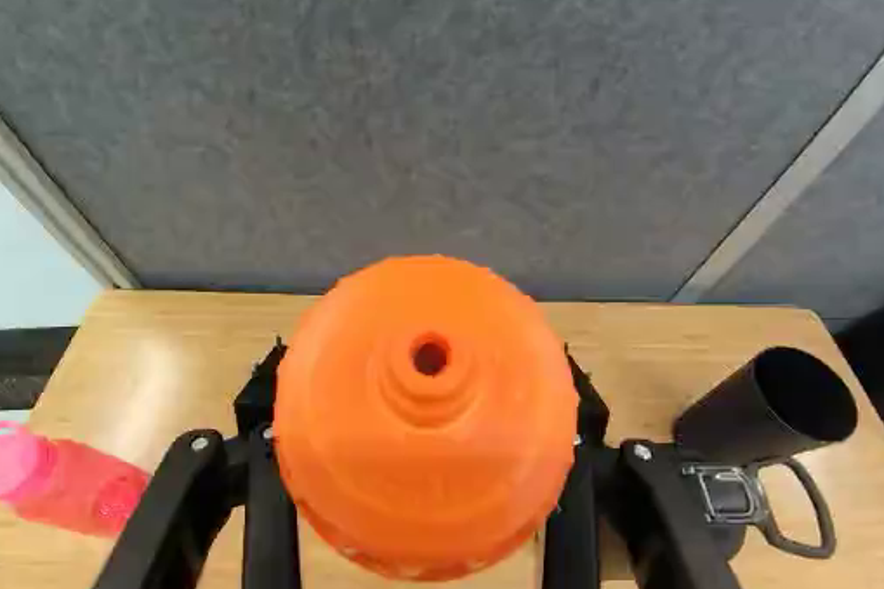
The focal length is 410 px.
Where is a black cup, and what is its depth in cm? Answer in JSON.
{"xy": [792, 391], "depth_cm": 40.7}
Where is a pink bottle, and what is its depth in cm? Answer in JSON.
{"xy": [63, 483], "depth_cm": 33.7}
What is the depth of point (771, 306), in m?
0.619
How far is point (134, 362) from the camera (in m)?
0.546
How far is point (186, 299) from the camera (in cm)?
60.8
